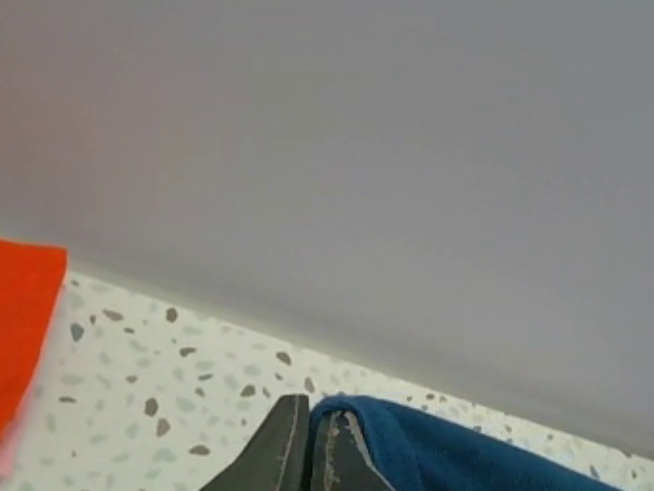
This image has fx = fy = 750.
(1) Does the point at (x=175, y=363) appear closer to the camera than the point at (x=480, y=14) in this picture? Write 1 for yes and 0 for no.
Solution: 0
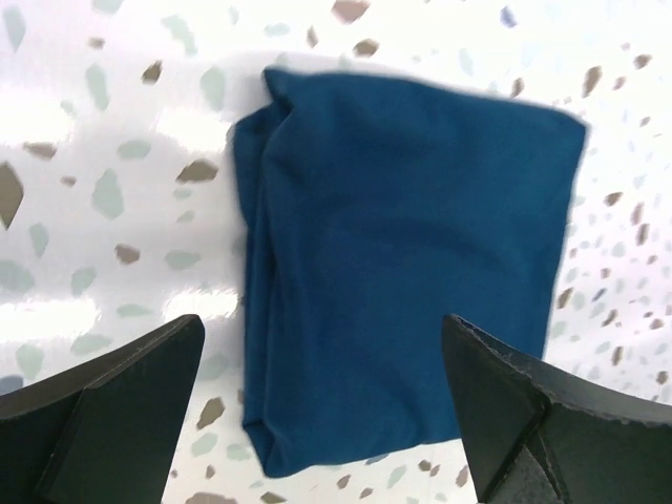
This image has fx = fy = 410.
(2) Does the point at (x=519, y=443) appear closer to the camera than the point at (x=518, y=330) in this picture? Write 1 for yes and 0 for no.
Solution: 1
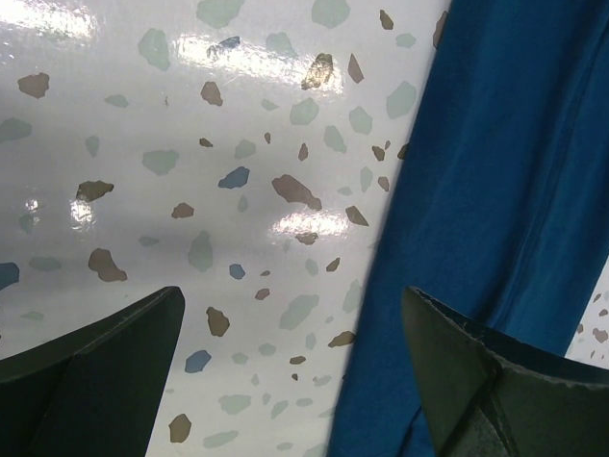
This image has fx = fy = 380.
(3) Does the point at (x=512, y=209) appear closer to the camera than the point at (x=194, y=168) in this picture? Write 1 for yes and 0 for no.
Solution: 0
